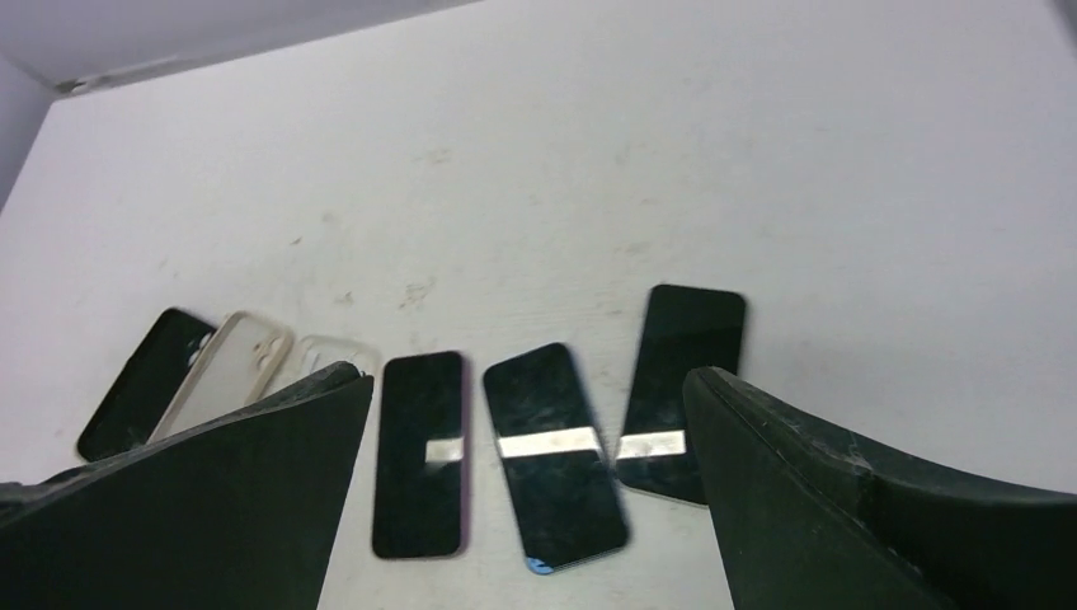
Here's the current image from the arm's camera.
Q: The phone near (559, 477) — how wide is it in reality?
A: about 2.7 in
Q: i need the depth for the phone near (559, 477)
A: about 14.6 in
